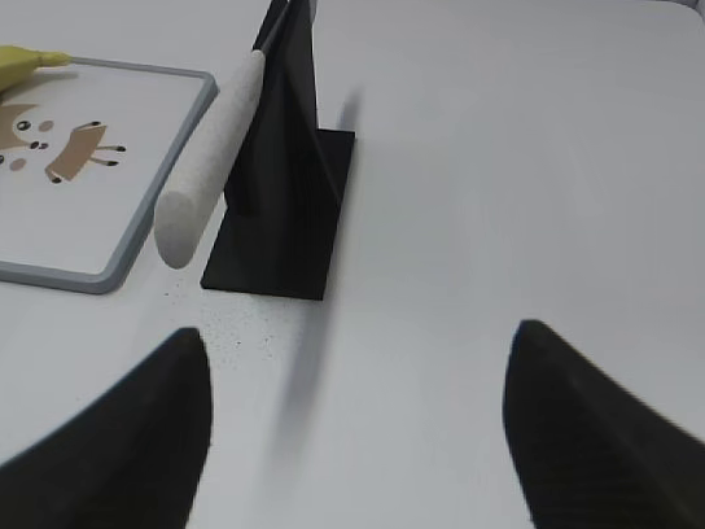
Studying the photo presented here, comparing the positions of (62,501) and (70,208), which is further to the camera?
(70,208)

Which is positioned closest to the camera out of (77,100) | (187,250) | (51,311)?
(187,250)

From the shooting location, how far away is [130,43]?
0.569 m

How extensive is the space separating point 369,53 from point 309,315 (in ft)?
0.914

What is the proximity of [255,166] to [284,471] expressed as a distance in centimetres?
16.1

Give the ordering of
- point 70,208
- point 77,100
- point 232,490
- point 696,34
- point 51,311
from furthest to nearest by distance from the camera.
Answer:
point 696,34 → point 77,100 → point 70,208 → point 51,311 → point 232,490

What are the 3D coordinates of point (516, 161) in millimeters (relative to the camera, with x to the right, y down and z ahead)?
(125, -79, 482)

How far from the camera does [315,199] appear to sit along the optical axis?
1.465 feet

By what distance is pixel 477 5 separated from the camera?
612 millimetres

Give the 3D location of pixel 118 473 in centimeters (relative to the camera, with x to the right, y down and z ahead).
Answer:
(-2.9, 2.6, 8.0)

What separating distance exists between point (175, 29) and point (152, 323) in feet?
1.033

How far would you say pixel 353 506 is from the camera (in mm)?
330

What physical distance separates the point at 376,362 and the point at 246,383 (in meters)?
0.076

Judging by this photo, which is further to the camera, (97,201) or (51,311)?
(97,201)

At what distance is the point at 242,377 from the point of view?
37.3 centimetres

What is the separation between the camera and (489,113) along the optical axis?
0.515 meters

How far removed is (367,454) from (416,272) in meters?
0.125

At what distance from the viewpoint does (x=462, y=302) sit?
404mm

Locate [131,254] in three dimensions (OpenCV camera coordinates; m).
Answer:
(-0.146, -0.007, 0.425)

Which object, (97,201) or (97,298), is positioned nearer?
(97,298)

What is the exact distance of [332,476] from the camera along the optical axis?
339mm

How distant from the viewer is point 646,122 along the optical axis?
0.509 m

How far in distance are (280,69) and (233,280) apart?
137 mm
